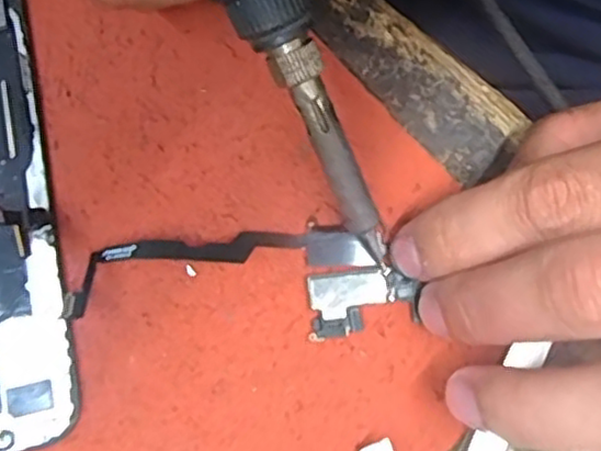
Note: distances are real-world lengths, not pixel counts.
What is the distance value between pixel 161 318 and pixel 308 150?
2.43 inches

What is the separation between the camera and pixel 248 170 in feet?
0.664

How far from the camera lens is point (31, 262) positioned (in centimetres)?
19.5

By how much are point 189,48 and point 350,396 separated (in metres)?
0.109

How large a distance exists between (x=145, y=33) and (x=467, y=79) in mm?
98

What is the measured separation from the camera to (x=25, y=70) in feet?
0.679

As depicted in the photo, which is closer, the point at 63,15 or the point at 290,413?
the point at 290,413

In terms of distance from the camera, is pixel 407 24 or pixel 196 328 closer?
pixel 196 328

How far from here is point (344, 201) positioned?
180 mm

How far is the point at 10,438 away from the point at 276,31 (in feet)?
0.406

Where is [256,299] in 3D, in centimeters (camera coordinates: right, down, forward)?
(-1.2, 2.0, 19.6)

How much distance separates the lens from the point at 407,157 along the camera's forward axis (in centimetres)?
20.1

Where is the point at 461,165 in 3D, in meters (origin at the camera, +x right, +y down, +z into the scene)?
(0.046, -0.018, 0.206)

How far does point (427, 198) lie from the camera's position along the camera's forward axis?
7.82 inches

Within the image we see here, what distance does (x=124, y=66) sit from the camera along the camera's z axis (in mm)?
209

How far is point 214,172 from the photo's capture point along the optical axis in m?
0.202

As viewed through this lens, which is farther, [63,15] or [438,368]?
[63,15]

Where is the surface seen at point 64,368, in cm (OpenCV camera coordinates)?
(-6.2, 3.7, 19.0)

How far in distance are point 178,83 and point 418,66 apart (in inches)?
2.84

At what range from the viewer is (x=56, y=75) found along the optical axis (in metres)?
0.209

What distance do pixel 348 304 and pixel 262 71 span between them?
7.2cm
